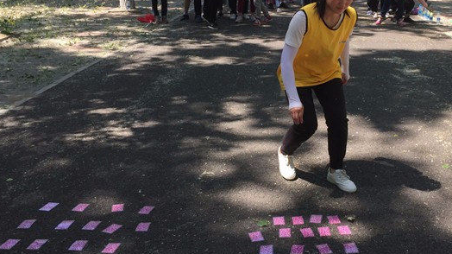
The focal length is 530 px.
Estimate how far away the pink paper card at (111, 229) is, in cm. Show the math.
Edges: (102, 231), (121, 226)
Physical span: about 13.8 cm
Span in the image = sqrt((121 - 102)^2 + (231 - 226)^2) = 20 px
Depth = focal length * physical span / span in the image = 530 * 13.8 / 20 = 365.7 cm
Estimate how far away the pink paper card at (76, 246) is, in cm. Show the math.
Edges: (68, 249), (87, 241)
Physical span: about 13.5 cm
Span in the image = sqrt((87 - 68)^2 + (249 - 241)^2) = 21 px
Depth = focal length * physical span / span in the image = 530 * 13.5 / 21 = 340.7 cm
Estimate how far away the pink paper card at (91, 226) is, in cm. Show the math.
Edges: (82, 229), (100, 222)
Physical span: about 13.5 cm
Span in the image = sqrt((100 - 82)^2 + (229 - 222)^2) = 19 px
Depth = focal length * physical span / span in the image = 530 * 13.5 / 19 = 376.6 cm
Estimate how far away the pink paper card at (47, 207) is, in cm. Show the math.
Edges: (39, 210), (58, 203)
Physical span: about 15.0 cm
Span in the image = sqrt((58 - 39)^2 + (210 - 203)^2) = 20 px
Depth = focal length * physical span / span in the image = 530 * 15.0 / 20 = 397.5 cm
